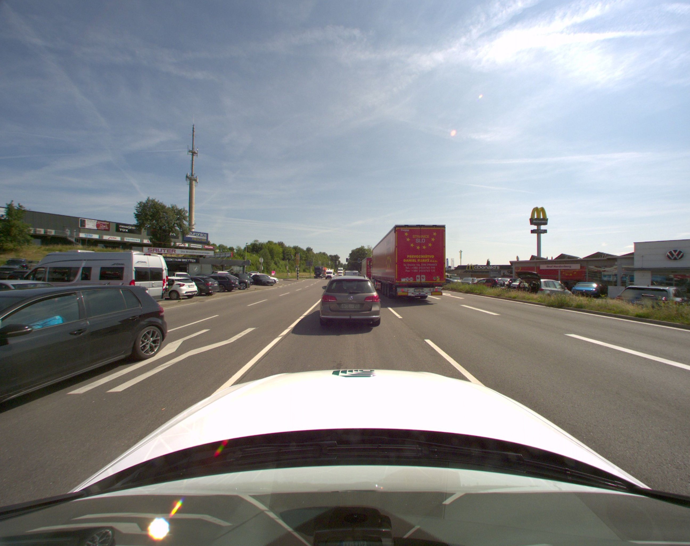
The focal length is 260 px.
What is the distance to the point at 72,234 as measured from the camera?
57.2 meters

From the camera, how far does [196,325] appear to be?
8261 mm

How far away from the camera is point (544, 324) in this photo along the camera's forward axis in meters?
7.55

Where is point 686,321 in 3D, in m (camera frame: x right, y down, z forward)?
(9.08, 1.34, 6.96)

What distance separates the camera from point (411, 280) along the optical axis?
13.1m

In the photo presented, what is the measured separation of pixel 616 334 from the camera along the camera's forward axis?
6210 mm

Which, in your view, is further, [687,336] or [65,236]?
[65,236]

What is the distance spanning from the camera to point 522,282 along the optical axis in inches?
650

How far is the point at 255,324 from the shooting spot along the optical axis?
26.7 ft

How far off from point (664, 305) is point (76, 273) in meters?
22.1

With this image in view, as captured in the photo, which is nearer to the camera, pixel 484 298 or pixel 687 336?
pixel 687 336

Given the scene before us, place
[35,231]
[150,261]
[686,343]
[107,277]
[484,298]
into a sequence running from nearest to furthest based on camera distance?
[686,343]
[107,277]
[150,261]
[484,298]
[35,231]

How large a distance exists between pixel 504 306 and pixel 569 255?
24595 mm

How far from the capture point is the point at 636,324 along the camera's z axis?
294 inches

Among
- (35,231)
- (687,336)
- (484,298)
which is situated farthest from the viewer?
(35,231)

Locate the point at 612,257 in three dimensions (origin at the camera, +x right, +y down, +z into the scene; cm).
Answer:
(2451, -129, 2411)

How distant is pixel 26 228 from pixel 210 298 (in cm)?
5435

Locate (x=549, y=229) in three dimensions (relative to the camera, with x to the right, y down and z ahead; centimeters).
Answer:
(3441, -705, 4456)

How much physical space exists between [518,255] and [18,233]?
79144mm

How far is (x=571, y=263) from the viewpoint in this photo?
28.6 meters

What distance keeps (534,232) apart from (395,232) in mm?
44235

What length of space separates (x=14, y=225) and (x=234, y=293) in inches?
2091

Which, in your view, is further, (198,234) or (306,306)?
(198,234)
